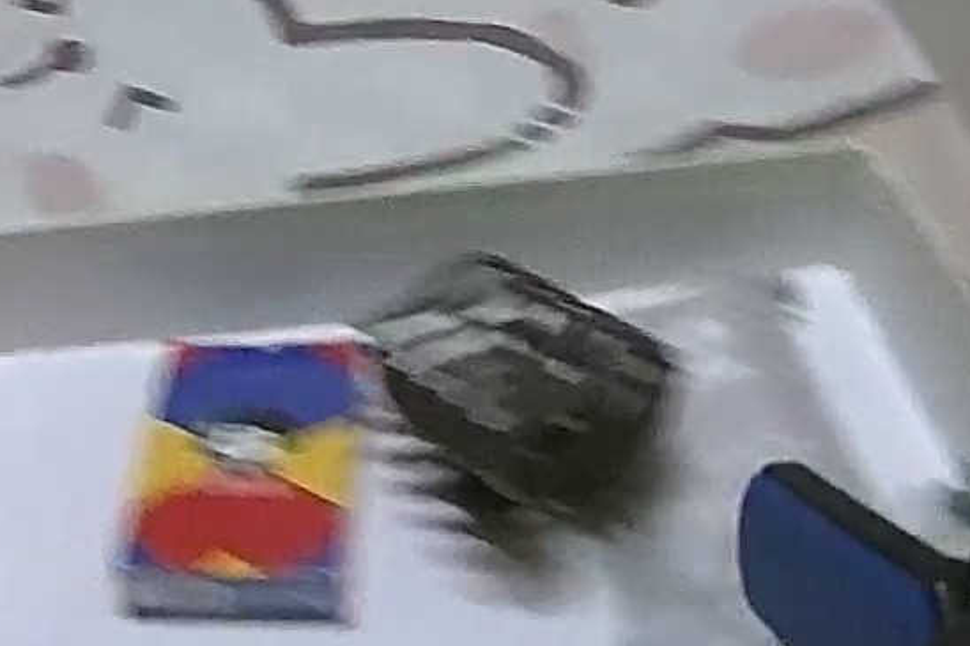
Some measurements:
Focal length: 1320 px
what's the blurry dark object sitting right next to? the multicoloured box
Can you tell me whether the thing at (882, 216) or the colourful card box at (241, 498) is closer to the camera? The colourful card box sits closer.
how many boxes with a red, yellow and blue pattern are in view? There is one.
What's the actual width across the colourful card box at (241, 498)? 62 millimetres, roughly.
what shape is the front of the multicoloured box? rectangular
